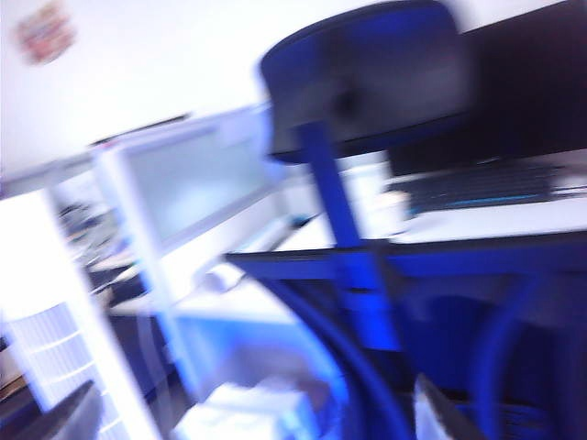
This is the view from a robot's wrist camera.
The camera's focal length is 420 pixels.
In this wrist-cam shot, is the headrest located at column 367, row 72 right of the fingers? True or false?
True.

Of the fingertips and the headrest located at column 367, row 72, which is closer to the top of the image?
The headrest located at column 367, row 72.

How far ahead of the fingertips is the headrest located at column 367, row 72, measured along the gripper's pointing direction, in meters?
0.368m.

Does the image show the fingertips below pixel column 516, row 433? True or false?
False.

